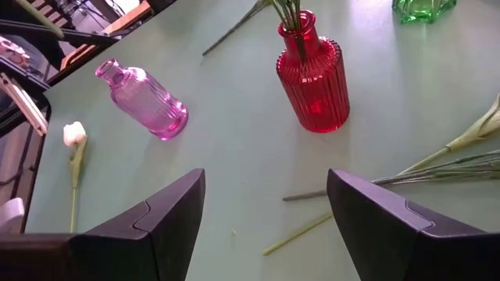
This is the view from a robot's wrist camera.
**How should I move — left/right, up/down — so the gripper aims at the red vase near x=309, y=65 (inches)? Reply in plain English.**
Shift 1.6 inches to the right and 1.5 inches up.

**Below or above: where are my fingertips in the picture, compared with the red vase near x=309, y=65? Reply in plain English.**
The fingertips appear below the red vase near x=309, y=65 in the picture.

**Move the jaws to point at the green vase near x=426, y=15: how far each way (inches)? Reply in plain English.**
Move 7.7 inches to the right and 3.5 inches up to align with the green vase near x=426, y=15.

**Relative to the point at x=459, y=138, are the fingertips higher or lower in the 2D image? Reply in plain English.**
In the 2D image, the fingertips appear lower than the point at x=459, y=138.

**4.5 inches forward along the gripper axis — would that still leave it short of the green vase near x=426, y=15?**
yep

